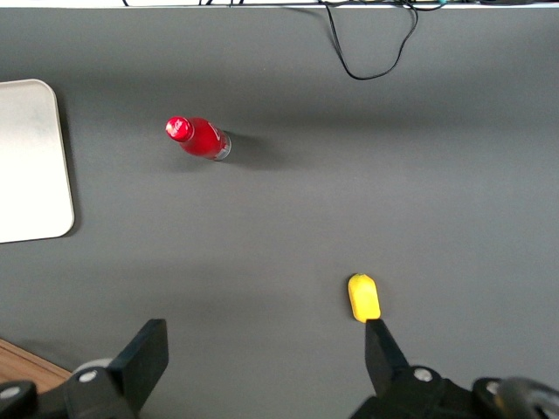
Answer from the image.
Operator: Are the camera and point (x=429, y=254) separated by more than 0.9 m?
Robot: No
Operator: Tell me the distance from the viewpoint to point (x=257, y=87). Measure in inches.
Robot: In camera coordinates, point (x=257, y=87) has a depth of 23.3 in.
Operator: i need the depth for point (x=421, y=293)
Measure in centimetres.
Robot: Measured from the camera, point (x=421, y=293) is 62.5 cm away.
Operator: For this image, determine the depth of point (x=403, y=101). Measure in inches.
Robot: The z-distance from the camera to point (x=403, y=101) is 23.3 in.
